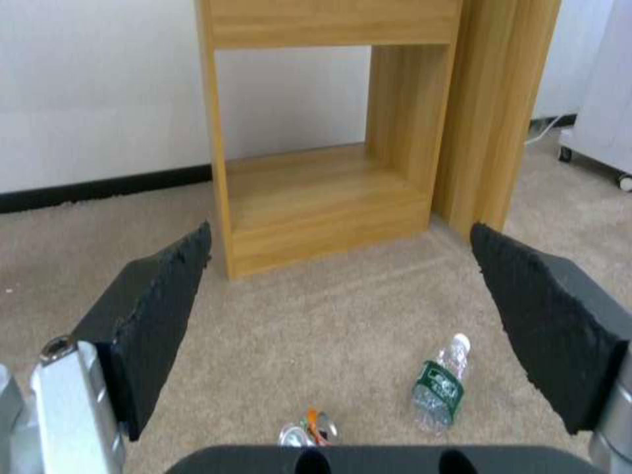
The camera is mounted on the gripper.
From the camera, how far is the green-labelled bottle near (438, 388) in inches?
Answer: 18.9 inches
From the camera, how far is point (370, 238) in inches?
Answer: 33.8 inches
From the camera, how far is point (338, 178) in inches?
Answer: 37.6 inches
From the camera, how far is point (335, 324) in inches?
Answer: 25.7 inches
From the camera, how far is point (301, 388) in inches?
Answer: 21.5 inches
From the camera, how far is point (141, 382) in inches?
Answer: 3.1 inches
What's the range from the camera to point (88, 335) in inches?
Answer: 2.8 inches
